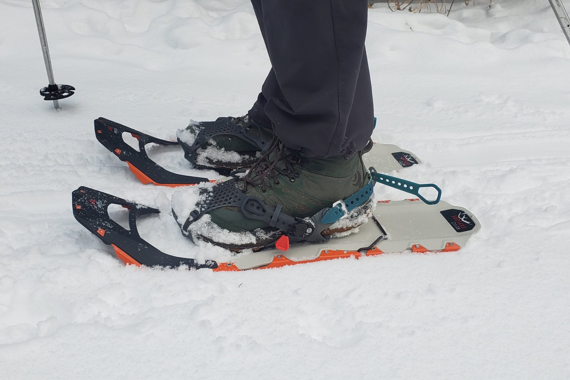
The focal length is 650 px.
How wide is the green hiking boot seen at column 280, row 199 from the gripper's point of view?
Roughly 13.6 centimetres
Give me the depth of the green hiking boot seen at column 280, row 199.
Roughly 94.5 centimetres
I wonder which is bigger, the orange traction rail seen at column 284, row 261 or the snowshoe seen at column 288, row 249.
The snowshoe
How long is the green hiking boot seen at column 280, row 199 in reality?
Roughly 28.6 centimetres
